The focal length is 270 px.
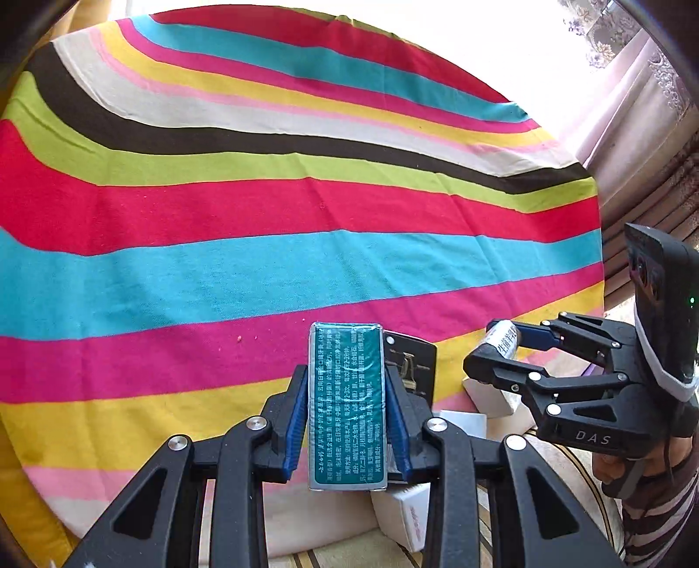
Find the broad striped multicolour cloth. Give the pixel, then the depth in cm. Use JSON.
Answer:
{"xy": [306, 210], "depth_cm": 22.1}

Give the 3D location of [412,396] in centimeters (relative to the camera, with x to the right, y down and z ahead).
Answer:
(2.5, 3.5, 9.4)

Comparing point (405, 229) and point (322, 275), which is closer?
point (322, 275)

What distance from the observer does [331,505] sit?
0.444 feet

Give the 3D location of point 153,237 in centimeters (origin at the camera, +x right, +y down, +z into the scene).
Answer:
(-14.6, -4.9, 16.4)

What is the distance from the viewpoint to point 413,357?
0.152 m

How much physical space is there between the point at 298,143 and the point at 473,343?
27.6 centimetres

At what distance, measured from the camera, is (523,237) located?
0.353 m

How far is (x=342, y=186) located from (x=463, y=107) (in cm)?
44.5

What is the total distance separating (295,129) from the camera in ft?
0.889

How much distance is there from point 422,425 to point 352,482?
35 mm

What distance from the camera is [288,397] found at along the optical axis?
0.299 ft

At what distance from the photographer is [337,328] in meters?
0.109

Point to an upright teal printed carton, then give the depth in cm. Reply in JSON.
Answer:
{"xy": [345, 406], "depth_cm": 9.6}

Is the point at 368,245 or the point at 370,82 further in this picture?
the point at 370,82

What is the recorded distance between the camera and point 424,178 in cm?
31.1

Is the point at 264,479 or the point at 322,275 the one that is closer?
the point at 264,479

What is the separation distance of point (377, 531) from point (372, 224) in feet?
0.822

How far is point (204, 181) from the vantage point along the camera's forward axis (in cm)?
20.0
